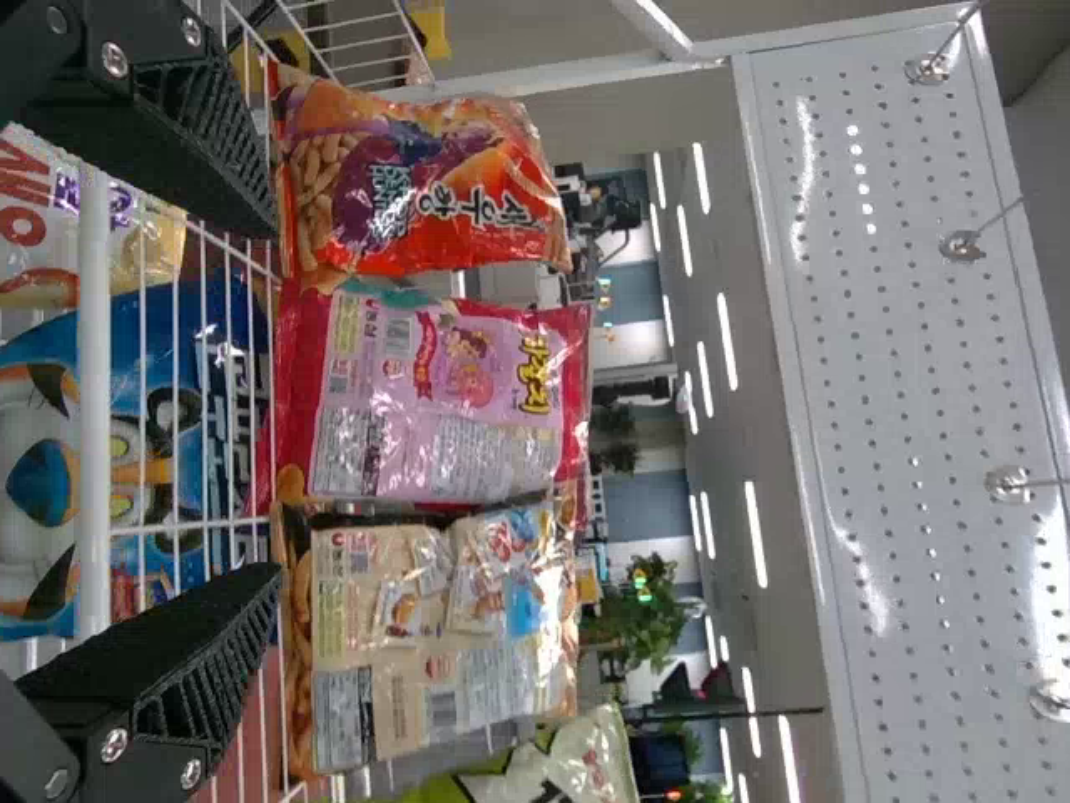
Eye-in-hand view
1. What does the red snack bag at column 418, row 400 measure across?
around 14.5 centimeters
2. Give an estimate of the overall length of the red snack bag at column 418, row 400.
around 22.3 centimeters
